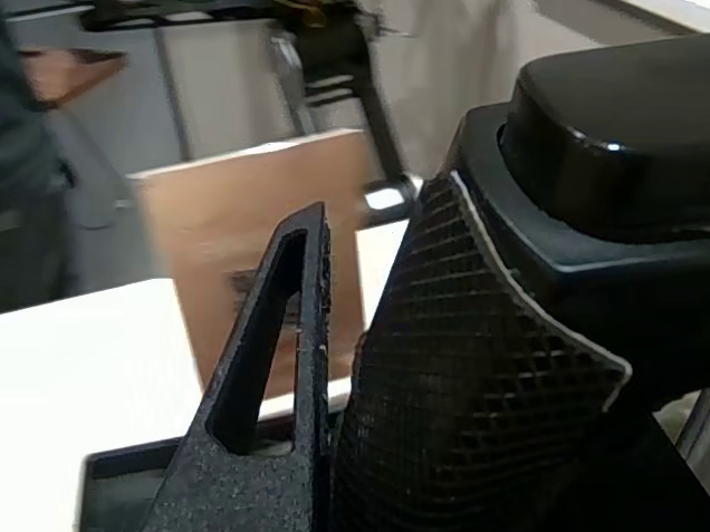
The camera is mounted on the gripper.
At what distance from the camera does point (147,331) appear (m)? -> 0.49 metres
Pick the farther one: point (211,56) or point (296,3). -> point (211,56)
Give me the direct distance from point (408,21) to point (147,331). (Unit: m) -> 1.36 metres
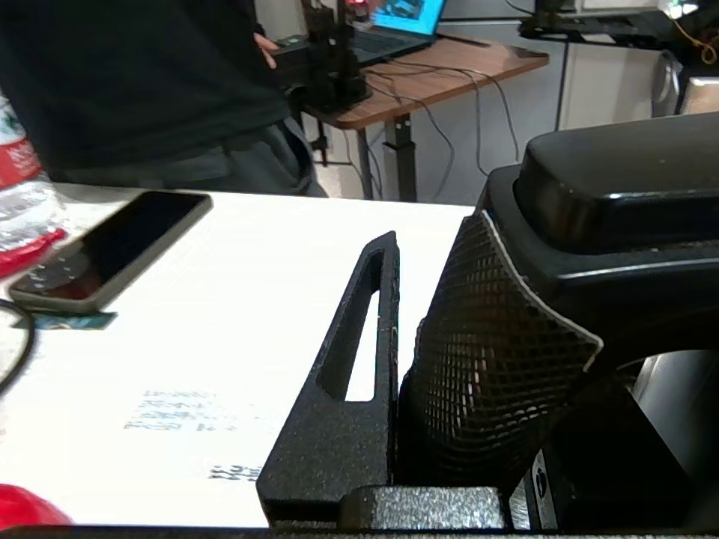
At what distance from the camera does point (311,459) appear (m)? -> 0.07 metres
Pick the farther one: point (31,406) or point (672,64). -> point (672,64)
Give me the direct distance from point (672,64) to point (632,171). (Unit: m) -> 1.25 metres
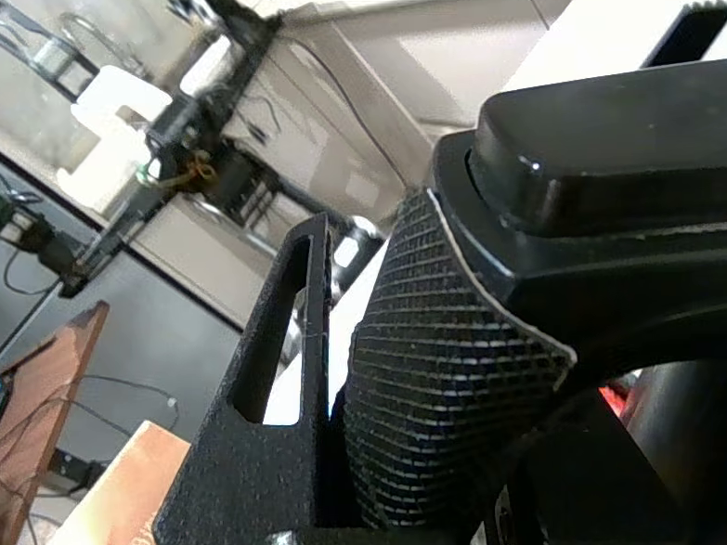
At what distance from the camera does point (295,450) appear (m)? -> 0.08 metres
Pick the farther one: point (270,185) or point (517,53). -> point (270,185)
Give me the direct distance from point (517,53) to point (270,185). (Unit: m) -> 0.61 metres
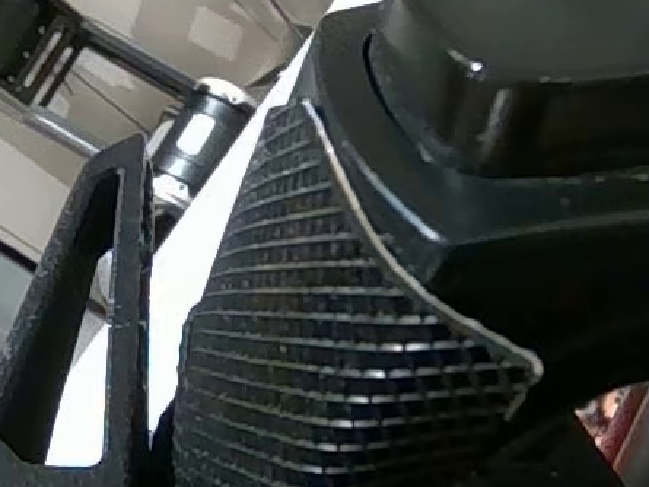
At what distance from the camera does point (41,357) appear (m)? -> 0.09 metres
Pick the farther one: point (253,315) or point (225,18). -> point (225,18)
Give me the direct distance from point (225,18) to point (355,40). (Unit: m) -> 1.72 metres
